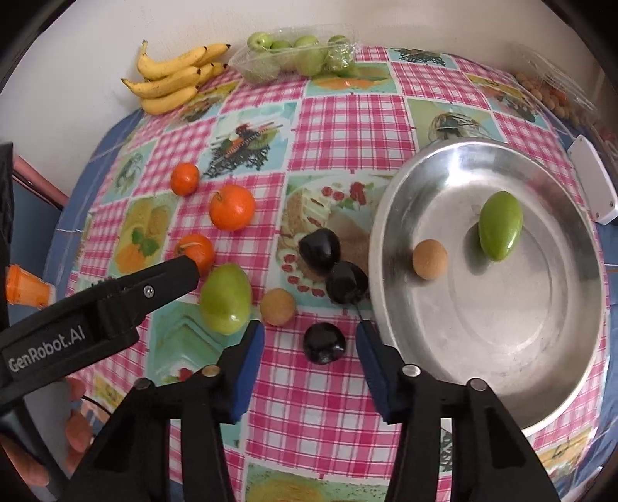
the dark purple round plum_width = 0.028 meters
distant one of the dark purple round plum, the counter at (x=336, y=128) = The counter
range to the shiny metal bowl = 0.144 meters
